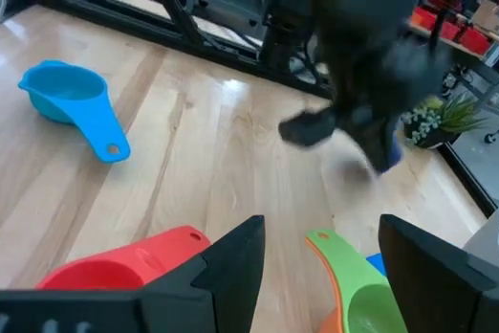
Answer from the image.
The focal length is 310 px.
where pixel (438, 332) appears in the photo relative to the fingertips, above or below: below
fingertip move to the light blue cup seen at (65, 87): 23.8 centimeters to the left; 2.9 centimeters up; 22.4 centimeters forward
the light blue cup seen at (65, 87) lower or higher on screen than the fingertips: higher
